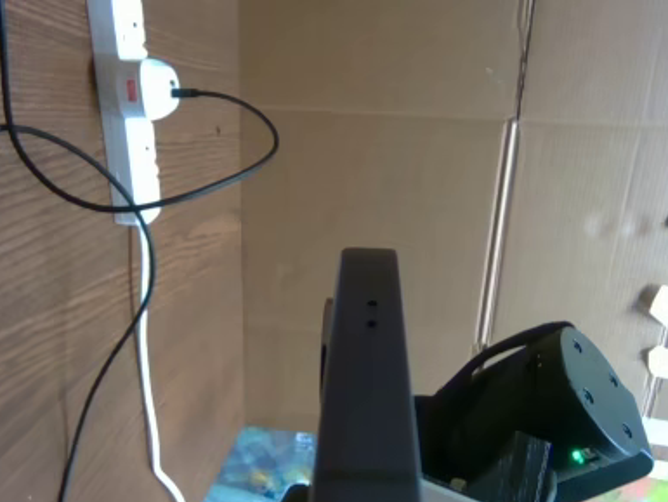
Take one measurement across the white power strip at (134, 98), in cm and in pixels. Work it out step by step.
Physical size ≈ 6.3 cm
Edge pixels: (99, 103), (171, 94)
Size in the image = √((171 − 99)² + (103 − 94)²) = 73 px
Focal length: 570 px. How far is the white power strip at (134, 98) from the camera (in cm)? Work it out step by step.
Distance from the camera = focal length × physical size / size in the image = 570 × 6.3 / 73 = 49.2 cm
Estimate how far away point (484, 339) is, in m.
0.995
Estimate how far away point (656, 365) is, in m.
0.969
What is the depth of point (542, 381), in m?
0.215
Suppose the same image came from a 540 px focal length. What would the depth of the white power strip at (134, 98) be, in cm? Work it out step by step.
Distance from the camera = focal length × physical size / size in the image = 540 × 6.3 / 73 = 46.6 cm
